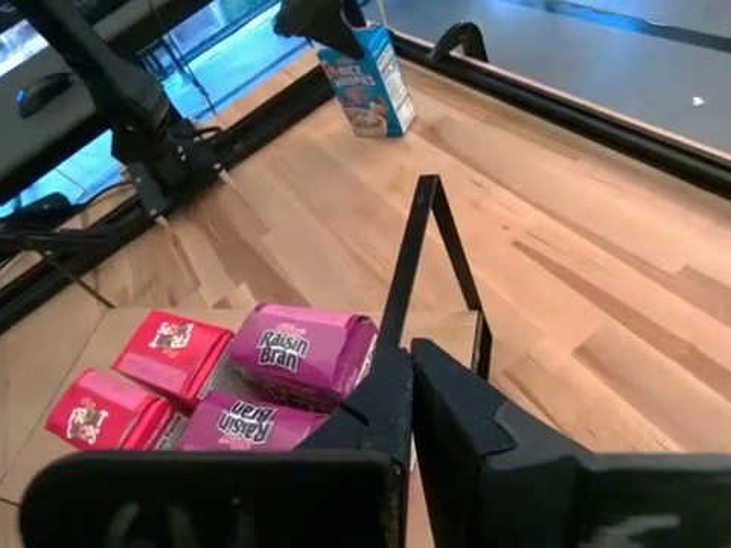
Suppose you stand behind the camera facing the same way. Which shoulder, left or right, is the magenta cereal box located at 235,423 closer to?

left

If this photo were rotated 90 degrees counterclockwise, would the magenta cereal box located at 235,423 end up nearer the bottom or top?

bottom

